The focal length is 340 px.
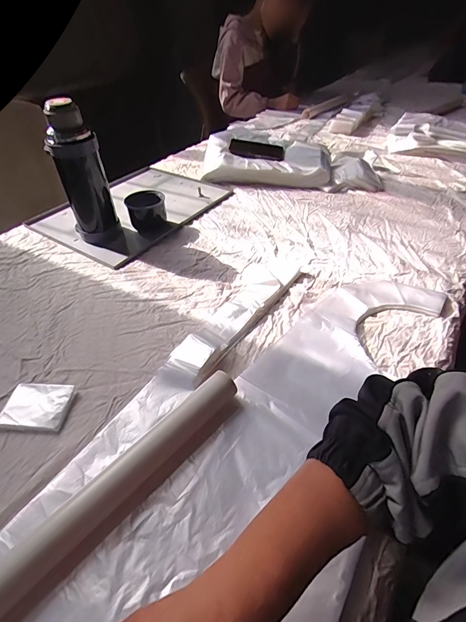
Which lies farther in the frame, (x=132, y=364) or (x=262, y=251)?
(x=262, y=251)

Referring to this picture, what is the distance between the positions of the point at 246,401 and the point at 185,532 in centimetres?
16.4

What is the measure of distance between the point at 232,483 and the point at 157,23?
1.989m

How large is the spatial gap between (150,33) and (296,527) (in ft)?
6.897

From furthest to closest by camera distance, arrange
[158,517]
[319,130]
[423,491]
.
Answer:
[319,130] > [158,517] > [423,491]

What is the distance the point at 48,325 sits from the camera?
22.64 inches

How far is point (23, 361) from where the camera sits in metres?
0.518

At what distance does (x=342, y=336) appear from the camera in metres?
0.522

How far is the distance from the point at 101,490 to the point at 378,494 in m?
0.282

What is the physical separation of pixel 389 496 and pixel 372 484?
0.014m

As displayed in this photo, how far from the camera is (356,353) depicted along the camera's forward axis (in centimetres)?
50.1

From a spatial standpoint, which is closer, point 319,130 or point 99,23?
point 319,130

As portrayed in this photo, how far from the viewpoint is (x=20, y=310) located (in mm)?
605

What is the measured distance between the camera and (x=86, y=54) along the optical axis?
1.868 meters

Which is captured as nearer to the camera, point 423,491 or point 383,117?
point 423,491

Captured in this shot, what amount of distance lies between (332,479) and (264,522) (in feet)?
0.205

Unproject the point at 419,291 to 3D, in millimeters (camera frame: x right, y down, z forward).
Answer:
(334, -34, 606)

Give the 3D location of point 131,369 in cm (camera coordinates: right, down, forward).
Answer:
(-15.2, 8.7, 50.4)

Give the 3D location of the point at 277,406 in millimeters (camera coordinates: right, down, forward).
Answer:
(60, 126, 448)

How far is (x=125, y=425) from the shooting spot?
0.430 metres

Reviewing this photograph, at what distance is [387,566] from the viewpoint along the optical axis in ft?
1.095

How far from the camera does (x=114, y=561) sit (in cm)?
32.7

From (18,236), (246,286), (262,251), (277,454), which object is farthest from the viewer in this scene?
(18,236)
